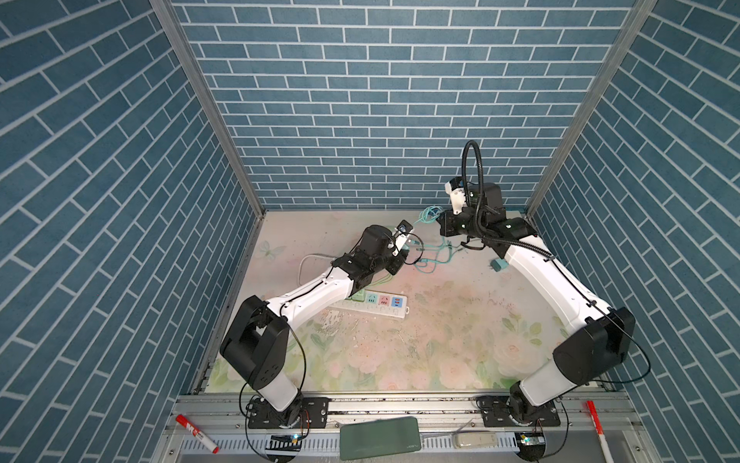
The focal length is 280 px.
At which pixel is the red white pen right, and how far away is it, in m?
(599, 427), 0.723 m
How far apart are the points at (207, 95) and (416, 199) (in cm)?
82.6
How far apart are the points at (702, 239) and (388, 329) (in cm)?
77.8
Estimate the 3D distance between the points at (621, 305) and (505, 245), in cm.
51.2
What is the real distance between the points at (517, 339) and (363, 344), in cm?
48.1
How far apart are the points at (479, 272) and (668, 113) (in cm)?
65.2
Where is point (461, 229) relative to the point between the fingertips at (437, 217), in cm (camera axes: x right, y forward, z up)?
3.6, -12.1, -3.8
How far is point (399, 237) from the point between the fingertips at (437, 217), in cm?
15.3
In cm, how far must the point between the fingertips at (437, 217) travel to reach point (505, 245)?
28.2
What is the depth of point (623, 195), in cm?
78.8
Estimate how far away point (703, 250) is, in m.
0.59
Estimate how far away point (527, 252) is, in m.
0.53
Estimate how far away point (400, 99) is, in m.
0.91
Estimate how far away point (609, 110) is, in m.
0.84
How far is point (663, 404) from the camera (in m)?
0.68
